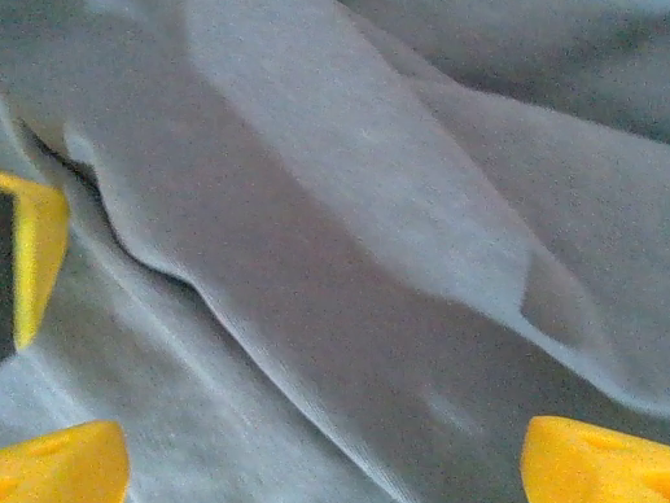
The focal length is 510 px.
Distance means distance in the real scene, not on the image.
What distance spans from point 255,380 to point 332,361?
0.93 inches

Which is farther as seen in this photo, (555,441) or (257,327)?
(257,327)

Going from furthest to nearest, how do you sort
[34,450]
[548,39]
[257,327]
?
[548,39] → [257,327] → [34,450]

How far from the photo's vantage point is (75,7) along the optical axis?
128mm

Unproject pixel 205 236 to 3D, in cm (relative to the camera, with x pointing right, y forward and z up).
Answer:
(-3.0, 11.7, 0.3)

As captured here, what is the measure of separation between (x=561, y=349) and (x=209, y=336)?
0.083m

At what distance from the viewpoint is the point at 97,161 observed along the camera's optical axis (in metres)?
0.118

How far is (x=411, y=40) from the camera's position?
143 mm

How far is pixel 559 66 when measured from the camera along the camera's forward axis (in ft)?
0.454

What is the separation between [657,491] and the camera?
7.1cm

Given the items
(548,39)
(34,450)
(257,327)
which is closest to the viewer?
(34,450)

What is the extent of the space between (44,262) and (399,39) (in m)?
0.107

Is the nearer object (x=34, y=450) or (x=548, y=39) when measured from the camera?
(x=34, y=450)

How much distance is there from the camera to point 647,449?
7.7cm

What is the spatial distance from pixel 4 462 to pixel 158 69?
89 millimetres

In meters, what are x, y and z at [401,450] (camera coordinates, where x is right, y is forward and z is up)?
(0.015, 0.114, -0.045)

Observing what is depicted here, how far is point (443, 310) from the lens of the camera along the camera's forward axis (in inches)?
4.74

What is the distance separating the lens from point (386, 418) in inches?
4.55

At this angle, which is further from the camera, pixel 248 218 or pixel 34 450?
pixel 248 218

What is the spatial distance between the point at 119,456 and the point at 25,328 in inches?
1.48

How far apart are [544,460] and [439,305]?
0.042 meters

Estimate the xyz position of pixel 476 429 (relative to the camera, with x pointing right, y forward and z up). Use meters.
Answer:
(0.033, 0.118, -0.041)

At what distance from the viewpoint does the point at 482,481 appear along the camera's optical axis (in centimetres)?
11.5
